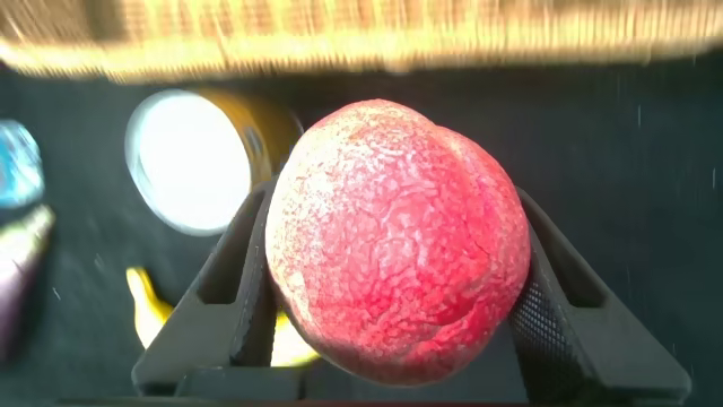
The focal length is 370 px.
How far off is pixel (22, 253) from whoever took this picture? I need it in cm. Just the number.
Answer:
28.0
depth of pixel (595, 60)
I need it in cm. Just the number.
Answer:
21.4
Estimate the true distance between pixel (630, 18) and pixel (88, 351). I need it in cm. Just the number.
Answer:
46.3
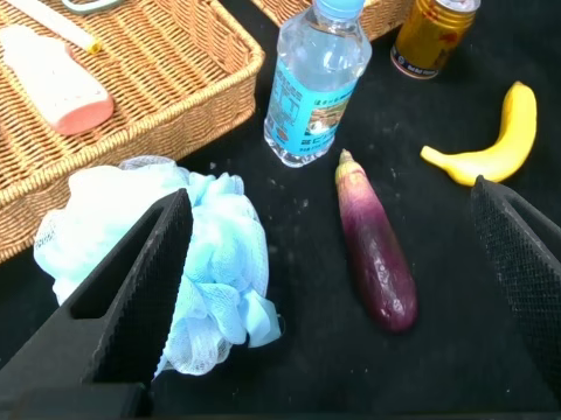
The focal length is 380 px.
How far off is pixel (255, 64) from whoever took this picture? I need it in cm. Just the number.
Answer:
32.0
depth of pixel (290, 356)
I need it in cm. Just the number.
Answer:
28.2
Estimate the true distance between pixel (288, 175) and pixel (138, 261). I need it in cm. Just the number.
Answer:
26.5
